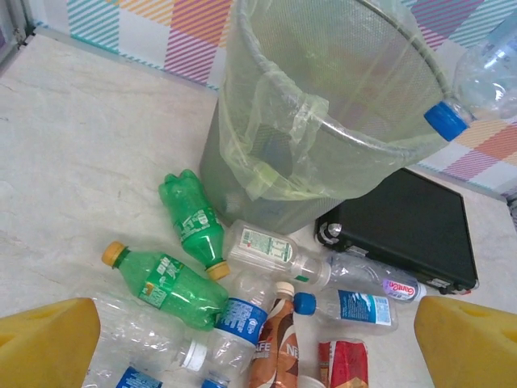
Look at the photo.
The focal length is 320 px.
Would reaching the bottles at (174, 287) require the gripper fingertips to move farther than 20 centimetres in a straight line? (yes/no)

yes

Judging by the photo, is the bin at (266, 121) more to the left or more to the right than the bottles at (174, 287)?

right

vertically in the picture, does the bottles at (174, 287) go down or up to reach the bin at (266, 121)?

up

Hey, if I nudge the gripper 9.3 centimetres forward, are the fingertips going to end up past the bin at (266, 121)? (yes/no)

no

